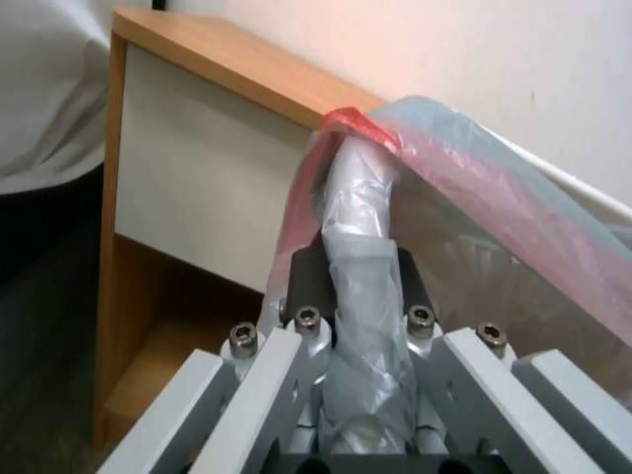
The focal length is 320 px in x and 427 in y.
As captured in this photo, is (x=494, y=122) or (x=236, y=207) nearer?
(x=236, y=207)

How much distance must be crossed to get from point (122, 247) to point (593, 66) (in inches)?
29.57

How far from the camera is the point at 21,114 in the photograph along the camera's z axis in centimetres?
26.1

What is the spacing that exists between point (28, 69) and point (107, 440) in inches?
14.44

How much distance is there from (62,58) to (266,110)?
19.3 cm

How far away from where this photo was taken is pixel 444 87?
1.846 ft

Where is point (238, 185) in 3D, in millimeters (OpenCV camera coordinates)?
(-71, -35, 295)

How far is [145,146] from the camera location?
0.931 feet

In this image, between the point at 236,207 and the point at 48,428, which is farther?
the point at 48,428

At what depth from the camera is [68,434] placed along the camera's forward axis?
42.3 centimetres

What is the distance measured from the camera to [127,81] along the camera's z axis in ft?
0.867

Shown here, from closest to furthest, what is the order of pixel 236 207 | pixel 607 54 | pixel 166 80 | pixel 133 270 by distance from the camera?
pixel 166 80 < pixel 236 207 < pixel 133 270 < pixel 607 54

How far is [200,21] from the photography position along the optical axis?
1.349ft

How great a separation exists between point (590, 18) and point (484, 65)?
169 mm

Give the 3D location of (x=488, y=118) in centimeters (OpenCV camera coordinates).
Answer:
(31.4, -16.2, 58.0)

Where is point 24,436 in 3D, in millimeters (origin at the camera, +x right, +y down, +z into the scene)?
(-374, 193, 409)

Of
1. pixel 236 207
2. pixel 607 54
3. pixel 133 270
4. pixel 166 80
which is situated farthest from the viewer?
pixel 607 54

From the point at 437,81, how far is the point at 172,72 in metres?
0.456

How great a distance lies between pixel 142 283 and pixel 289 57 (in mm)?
320

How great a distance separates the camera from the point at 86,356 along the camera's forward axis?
0.492 m

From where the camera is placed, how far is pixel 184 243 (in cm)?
31.9

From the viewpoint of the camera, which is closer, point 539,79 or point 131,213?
point 131,213

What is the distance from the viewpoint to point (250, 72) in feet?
0.897
